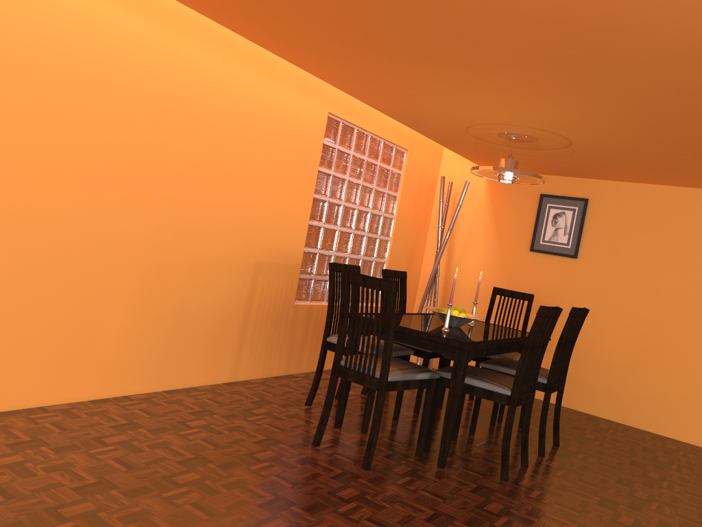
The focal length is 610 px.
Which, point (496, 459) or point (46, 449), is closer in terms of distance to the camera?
point (46, 449)

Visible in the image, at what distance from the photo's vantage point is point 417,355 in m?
3.62

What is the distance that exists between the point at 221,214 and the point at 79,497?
171 centimetres

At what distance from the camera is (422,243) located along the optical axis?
5227 mm

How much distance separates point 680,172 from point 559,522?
7.99 feet

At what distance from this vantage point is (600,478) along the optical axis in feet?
9.84

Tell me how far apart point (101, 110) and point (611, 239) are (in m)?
3.54

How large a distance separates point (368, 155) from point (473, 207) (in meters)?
1.19

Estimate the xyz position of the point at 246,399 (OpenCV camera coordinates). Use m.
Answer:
(-0.56, 0.73, 3.26)

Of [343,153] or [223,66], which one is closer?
[223,66]

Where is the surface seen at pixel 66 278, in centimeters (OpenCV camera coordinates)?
(-122, 7, 259)

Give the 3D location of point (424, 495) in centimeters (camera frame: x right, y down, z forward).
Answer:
(29, 91, 239)

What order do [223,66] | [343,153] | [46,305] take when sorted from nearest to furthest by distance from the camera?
1. [46,305]
2. [223,66]
3. [343,153]

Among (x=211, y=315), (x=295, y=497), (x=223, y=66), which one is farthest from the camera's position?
(x=211, y=315)

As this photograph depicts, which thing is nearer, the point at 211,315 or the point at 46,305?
the point at 46,305

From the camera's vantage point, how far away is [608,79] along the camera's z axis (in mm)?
2323

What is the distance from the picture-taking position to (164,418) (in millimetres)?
2732

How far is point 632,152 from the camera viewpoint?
136 inches

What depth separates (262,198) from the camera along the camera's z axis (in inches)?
138

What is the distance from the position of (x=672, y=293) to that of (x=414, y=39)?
2.97m

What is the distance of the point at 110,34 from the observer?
2574 millimetres

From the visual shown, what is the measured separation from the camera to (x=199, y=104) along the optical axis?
3.02m

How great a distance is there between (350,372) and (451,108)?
149cm
